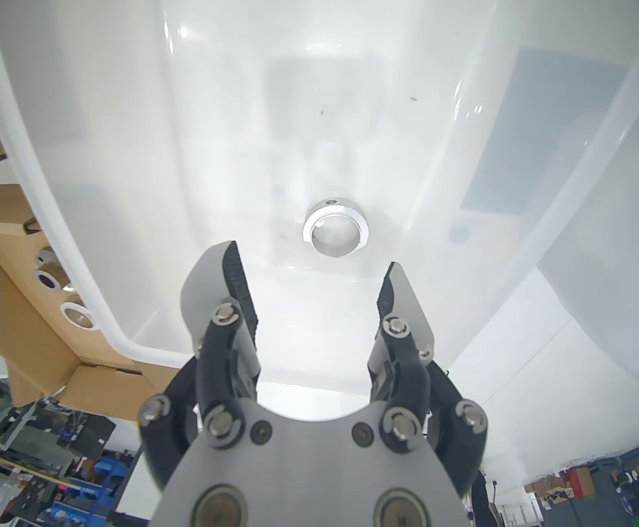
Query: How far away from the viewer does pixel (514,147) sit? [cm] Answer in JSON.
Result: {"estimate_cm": 14.4}
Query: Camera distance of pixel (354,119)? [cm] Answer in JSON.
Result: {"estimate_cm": 14.4}
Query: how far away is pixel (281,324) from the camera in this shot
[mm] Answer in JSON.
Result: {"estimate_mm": 265}
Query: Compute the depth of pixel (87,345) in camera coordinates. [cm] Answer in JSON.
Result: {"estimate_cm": 33.2}
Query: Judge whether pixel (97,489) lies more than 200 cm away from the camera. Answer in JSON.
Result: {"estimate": true}
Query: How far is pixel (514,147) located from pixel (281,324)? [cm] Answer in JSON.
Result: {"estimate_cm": 24.6}
